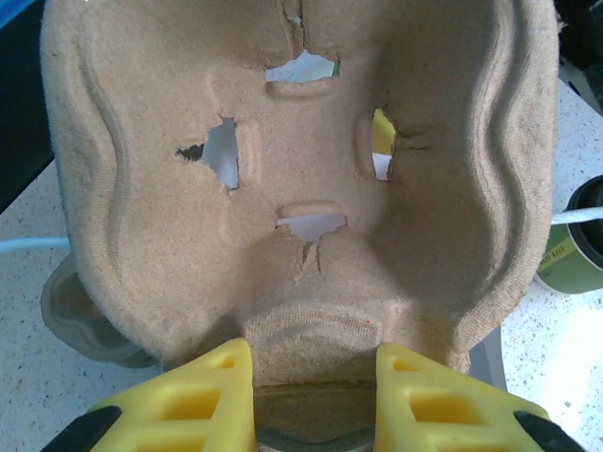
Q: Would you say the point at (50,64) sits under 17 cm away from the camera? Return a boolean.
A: true
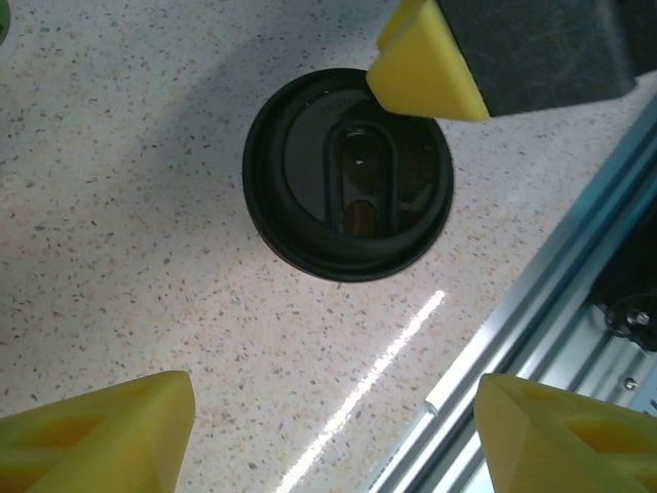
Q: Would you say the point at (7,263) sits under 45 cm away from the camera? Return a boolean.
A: true
